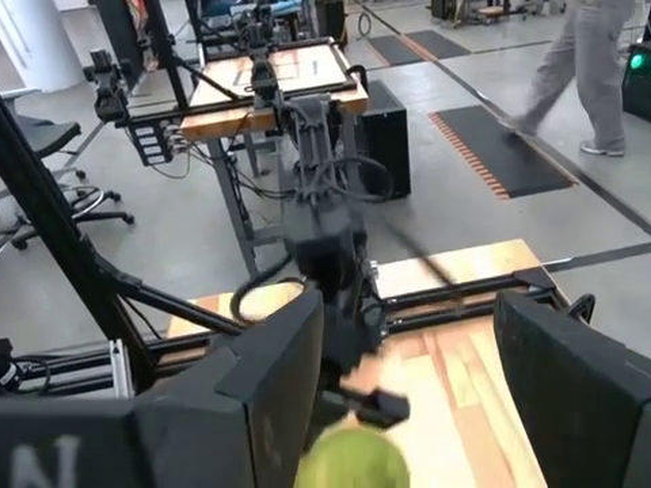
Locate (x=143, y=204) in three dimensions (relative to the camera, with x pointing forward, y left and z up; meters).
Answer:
(3.335, 1.358, 0.300)

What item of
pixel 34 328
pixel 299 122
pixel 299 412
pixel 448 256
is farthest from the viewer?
pixel 34 328

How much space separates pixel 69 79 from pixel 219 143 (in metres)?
4.31

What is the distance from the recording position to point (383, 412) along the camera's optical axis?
40.3 centimetres

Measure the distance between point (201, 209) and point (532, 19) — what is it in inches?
210.09

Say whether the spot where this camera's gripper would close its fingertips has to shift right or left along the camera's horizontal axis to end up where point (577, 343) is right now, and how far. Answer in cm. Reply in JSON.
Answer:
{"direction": "right", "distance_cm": 2.6}

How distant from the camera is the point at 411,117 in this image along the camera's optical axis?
12.739 ft

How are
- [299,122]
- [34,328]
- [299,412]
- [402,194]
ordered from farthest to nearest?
[402,194] → [34,328] → [299,122] → [299,412]

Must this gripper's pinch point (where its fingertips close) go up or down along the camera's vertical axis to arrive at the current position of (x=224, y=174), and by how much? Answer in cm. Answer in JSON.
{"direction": "up", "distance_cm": 37.0}

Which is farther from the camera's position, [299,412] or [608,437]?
[299,412]

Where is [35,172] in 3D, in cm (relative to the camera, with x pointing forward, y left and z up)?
(56.4, 36.1, 8.9)

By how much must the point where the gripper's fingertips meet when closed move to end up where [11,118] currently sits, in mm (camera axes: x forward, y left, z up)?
(424, 387, 166)

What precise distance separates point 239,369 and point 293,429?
29 millimetres

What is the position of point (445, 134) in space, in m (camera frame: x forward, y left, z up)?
(3.490, -0.990, 0.898)

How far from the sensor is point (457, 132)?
350.4 centimetres

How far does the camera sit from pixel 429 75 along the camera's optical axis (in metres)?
4.75

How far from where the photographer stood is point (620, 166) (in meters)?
2.75

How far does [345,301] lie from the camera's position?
1.419ft

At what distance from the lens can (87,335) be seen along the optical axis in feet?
7.61

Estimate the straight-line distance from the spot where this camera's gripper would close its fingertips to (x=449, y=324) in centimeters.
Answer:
72.7

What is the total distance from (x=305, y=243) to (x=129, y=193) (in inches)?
137.22

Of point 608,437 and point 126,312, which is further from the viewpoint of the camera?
point 126,312

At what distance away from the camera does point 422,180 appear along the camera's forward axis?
9.712 ft

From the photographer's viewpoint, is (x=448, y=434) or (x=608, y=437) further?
(x=448, y=434)

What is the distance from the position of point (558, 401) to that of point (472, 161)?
3.23 metres

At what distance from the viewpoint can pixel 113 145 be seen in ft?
14.47

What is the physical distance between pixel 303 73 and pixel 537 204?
1581 mm
